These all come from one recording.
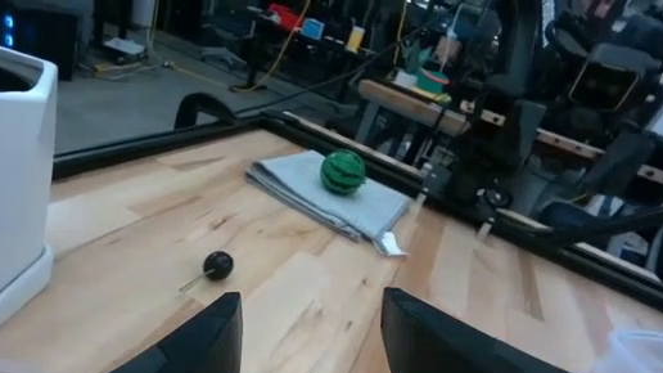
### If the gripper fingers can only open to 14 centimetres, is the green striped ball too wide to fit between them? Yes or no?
No

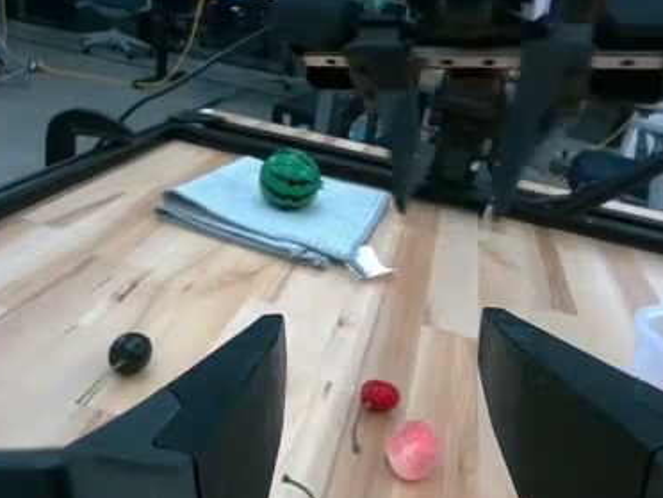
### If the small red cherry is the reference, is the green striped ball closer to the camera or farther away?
farther

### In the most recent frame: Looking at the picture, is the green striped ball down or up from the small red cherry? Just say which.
up

